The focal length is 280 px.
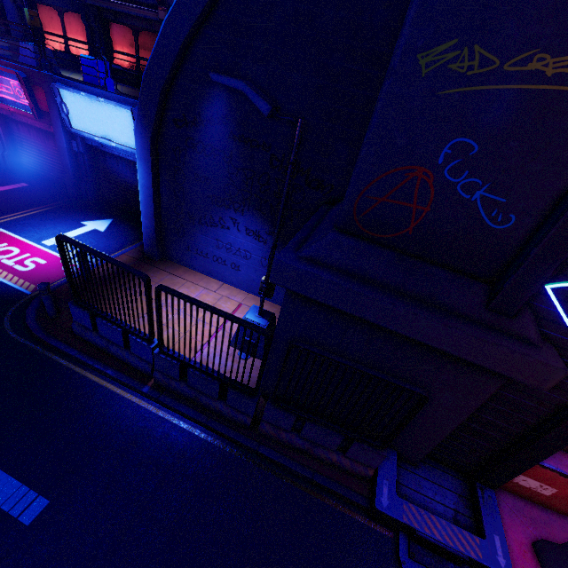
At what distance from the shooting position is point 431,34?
10.6 feet

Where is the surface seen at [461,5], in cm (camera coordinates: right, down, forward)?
(190, -299, 305)

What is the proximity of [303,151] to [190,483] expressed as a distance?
770 centimetres

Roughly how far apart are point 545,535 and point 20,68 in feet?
68.6

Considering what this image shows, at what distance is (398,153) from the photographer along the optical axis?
392cm

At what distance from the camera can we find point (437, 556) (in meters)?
5.18

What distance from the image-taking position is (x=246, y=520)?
515 centimetres

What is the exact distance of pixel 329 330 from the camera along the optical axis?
5.31 metres

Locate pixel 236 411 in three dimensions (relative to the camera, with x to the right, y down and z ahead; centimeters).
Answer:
(-103, 276, 615)

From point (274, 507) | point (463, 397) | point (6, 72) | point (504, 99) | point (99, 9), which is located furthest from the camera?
point (99, 9)

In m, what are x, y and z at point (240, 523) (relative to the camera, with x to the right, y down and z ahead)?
(-0.79, 4.30, 5.11)

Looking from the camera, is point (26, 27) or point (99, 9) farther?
point (99, 9)

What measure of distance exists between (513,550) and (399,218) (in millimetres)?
6865

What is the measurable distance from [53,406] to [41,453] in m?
0.94

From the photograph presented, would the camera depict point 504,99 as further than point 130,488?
No

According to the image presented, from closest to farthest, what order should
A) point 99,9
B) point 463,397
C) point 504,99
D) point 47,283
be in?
point 504,99 < point 463,397 < point 47,283 < point 99,9

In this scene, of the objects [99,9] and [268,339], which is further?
[99,9]

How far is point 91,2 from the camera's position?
14.0 m

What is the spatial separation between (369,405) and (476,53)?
19.0ft

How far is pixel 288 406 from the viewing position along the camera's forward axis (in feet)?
18.7

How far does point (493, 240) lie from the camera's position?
4035mm

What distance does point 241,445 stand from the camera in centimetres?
609

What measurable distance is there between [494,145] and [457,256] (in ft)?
4.94
